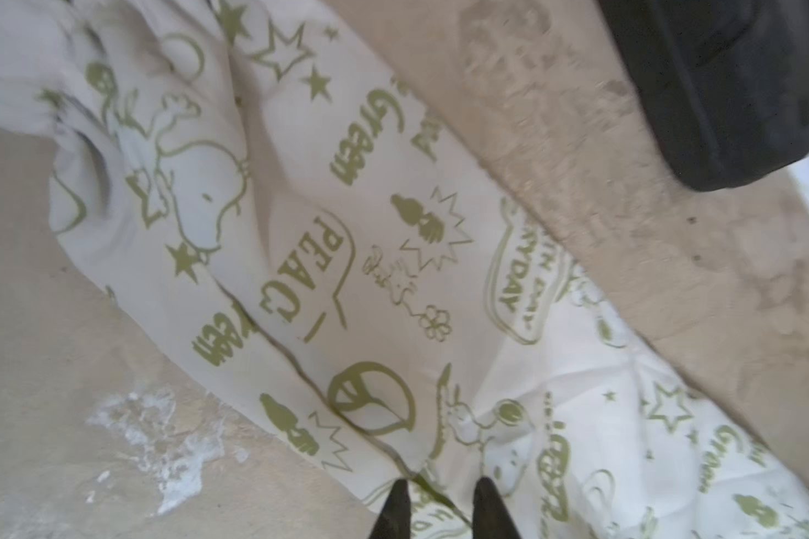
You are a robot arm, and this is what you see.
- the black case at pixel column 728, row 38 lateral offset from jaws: Right by 0.154 m
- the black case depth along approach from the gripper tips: 0.172 m
